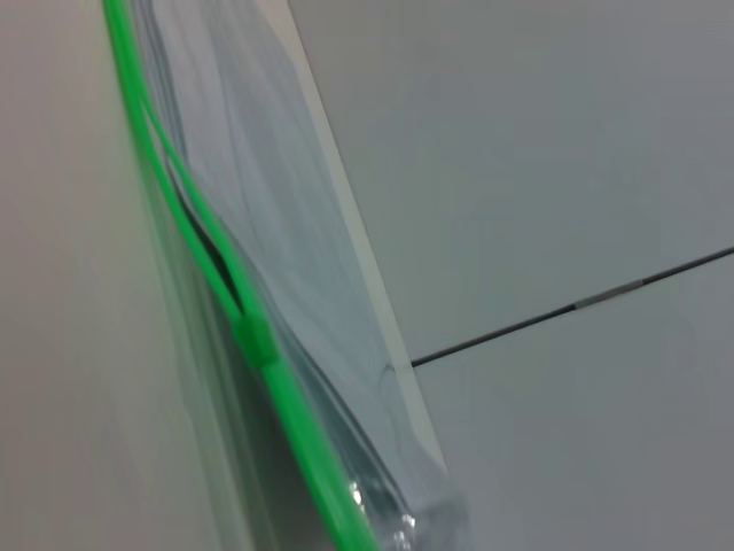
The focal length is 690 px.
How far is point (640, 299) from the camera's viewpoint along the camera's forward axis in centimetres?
41.2

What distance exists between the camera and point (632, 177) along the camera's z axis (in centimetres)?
42.0

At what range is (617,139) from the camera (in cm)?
42.3

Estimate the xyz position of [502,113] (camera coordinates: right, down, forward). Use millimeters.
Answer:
(80, -102, 433)

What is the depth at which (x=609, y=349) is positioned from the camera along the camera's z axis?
0.412m

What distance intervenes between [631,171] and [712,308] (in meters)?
0.093

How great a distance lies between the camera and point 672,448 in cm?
40.7

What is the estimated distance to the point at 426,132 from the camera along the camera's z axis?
17.25 inches

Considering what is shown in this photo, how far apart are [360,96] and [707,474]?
30.7 cm

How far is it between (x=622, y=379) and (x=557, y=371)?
3.7cm

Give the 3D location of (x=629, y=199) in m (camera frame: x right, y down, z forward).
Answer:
(0.152, -0.047, 0.419)

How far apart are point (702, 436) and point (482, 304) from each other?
14.6 cm

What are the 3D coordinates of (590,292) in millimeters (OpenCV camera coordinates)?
(128, 9, 415)

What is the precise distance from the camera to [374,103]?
444 millimetres

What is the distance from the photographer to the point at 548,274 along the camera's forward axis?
420mm

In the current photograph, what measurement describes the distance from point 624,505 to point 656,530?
22mm

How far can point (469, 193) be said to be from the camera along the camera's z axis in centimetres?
43.1

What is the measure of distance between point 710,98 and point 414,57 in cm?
18.0
